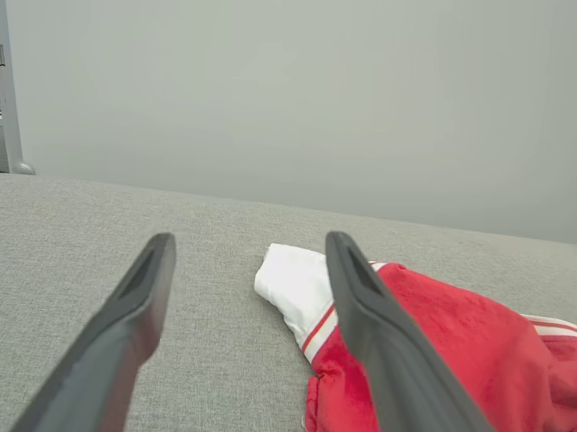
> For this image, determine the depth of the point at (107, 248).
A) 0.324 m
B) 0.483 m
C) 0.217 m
A
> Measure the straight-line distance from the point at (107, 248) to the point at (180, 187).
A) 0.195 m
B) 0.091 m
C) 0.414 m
C
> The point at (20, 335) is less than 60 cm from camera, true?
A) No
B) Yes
B
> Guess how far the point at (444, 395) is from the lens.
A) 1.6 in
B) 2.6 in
B
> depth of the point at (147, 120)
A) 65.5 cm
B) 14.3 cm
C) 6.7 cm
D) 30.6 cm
A
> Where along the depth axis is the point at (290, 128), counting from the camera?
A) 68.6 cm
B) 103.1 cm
A
